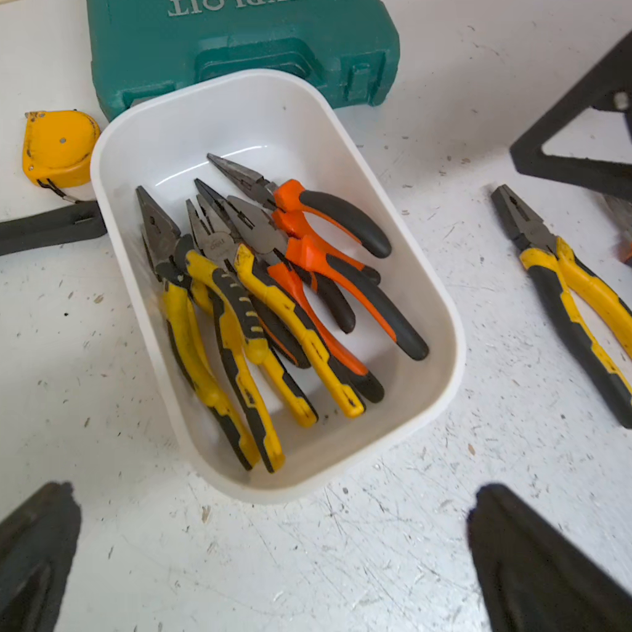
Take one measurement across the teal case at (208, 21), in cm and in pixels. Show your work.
Actual size ≈ 23.8 cm
Opposite edges: (90, 32), (383, 5)
Size in the image = √((383 − 90)² + (32 − 5)²) = 294 px
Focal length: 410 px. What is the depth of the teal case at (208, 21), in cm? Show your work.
Distance = focal length × actual size ÷ size in the image = 410 × 23.8 ÷ 294 = 33.2 cm
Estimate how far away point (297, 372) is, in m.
0.276
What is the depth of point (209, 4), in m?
0.338
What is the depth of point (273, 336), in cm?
26.6
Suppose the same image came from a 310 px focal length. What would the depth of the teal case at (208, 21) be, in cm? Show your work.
Distance = focal length × actual size ÷ size in the image = 310 × 23.8 ÷ 294 = 25.1 cm
